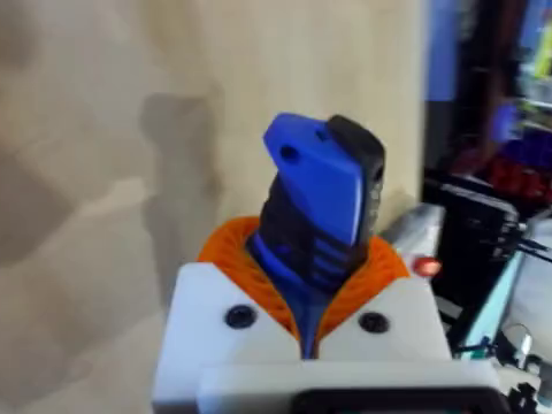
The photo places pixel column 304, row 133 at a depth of 0.155 meters.
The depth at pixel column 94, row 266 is 0.209 meters.
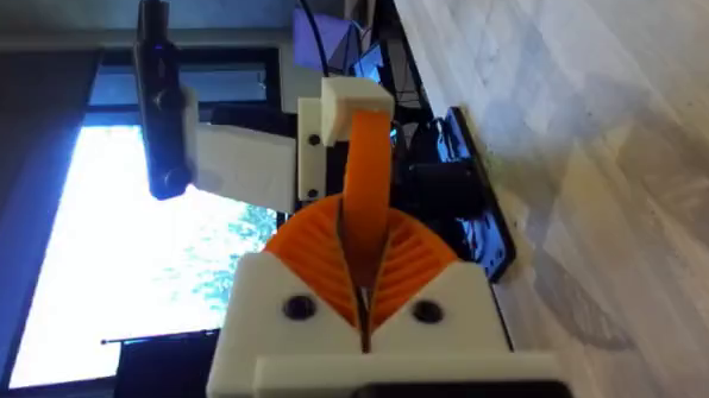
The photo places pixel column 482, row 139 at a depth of 0.458 meters.
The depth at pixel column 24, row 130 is 3.195 meters.
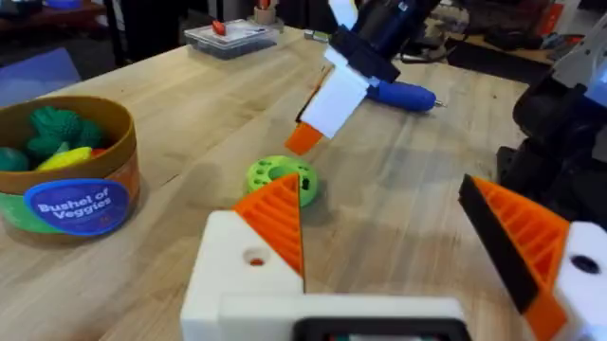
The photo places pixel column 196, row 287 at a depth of 0.097 meters.
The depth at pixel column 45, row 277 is 0.304 meters.
